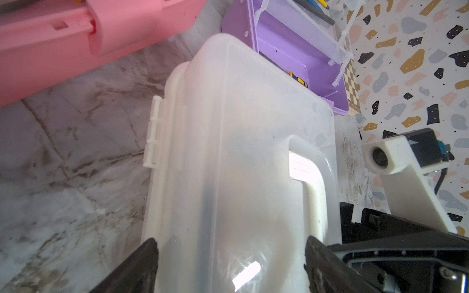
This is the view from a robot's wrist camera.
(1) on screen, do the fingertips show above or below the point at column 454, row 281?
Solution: above
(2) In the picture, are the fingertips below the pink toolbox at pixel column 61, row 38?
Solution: yep
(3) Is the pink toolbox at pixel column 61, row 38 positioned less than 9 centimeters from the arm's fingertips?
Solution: nope
